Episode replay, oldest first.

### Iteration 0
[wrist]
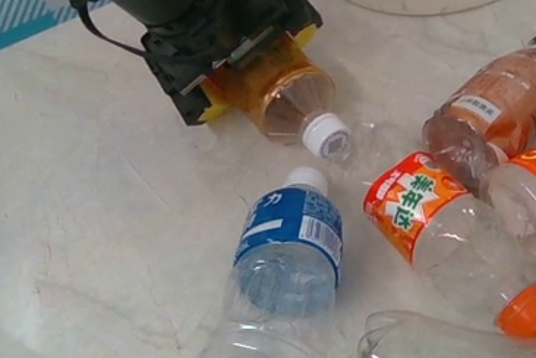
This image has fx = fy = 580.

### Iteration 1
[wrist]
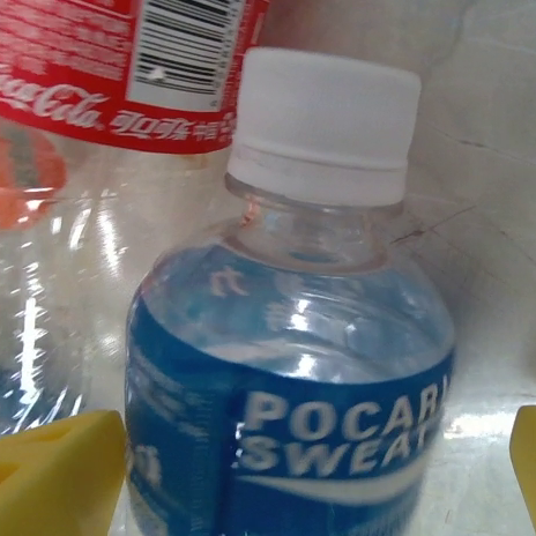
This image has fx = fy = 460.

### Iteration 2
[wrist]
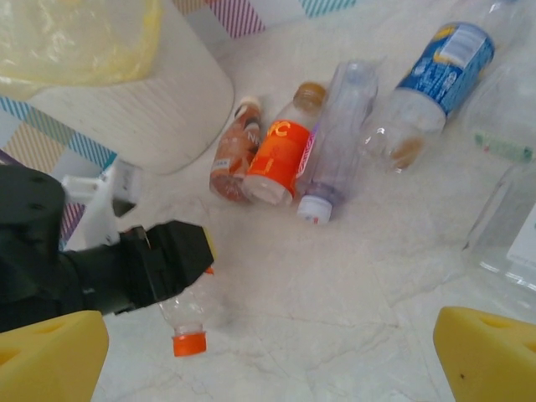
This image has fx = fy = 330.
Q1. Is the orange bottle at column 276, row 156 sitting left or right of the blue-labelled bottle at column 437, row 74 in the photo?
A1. left

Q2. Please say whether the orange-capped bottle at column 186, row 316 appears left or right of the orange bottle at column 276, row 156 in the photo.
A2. left

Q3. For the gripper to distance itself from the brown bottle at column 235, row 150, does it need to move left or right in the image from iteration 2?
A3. right

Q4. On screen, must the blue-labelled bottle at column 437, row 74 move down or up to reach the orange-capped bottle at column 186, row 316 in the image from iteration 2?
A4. down

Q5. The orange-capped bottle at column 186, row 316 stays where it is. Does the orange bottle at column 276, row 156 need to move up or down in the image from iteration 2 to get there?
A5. down

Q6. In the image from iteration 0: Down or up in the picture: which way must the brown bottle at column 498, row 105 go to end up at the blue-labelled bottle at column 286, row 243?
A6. down

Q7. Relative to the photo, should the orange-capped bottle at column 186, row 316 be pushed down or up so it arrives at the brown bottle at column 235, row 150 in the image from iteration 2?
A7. up

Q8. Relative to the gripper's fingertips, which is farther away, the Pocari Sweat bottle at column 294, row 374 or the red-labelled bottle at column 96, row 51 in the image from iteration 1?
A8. red-labelled bottle

